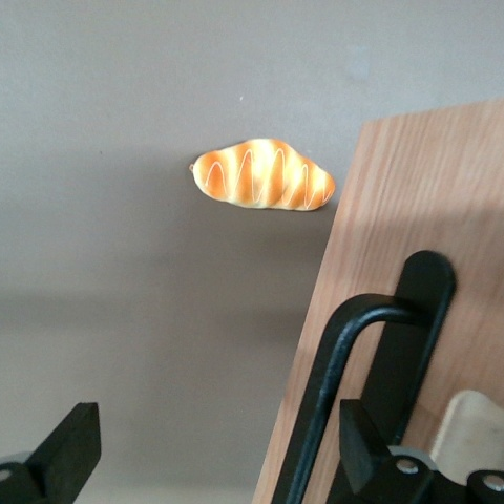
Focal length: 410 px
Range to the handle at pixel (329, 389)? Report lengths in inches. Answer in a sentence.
Its depth is about 5.9 inches.

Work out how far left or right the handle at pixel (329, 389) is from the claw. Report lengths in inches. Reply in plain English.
1.7 inches to the right to line up with the handle at pixel (329, 389).

